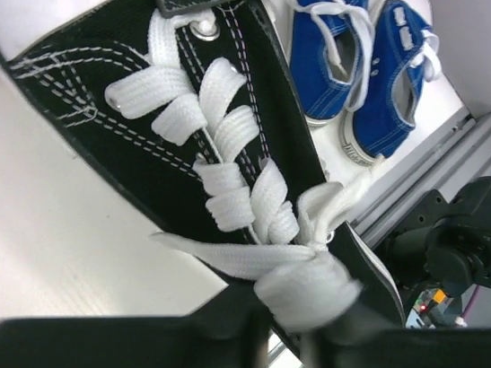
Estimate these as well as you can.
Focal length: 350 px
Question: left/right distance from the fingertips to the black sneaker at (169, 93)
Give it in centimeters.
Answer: 3.4 centimeters left or so.

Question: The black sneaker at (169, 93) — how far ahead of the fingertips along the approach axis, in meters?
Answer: The black sneaker at (169, 93): 0.009 meters.

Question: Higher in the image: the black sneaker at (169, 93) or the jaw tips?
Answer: The black sneaker at (169, 93) is higher in the image.

